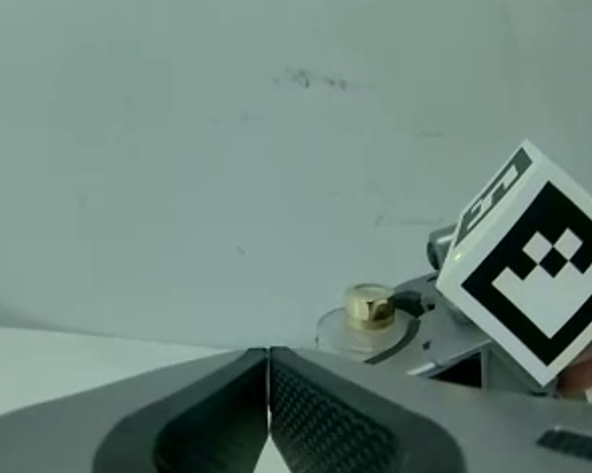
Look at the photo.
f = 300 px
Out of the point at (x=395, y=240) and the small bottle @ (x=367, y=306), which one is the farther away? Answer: point at (x=395, y=240)
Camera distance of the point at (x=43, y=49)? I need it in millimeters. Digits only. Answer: 244
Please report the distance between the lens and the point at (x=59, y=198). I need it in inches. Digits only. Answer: 11.6
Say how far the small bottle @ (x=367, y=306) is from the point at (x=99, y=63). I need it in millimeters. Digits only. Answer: 357
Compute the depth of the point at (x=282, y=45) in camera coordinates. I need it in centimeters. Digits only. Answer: 28.3
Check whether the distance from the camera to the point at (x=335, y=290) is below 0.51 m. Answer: yes
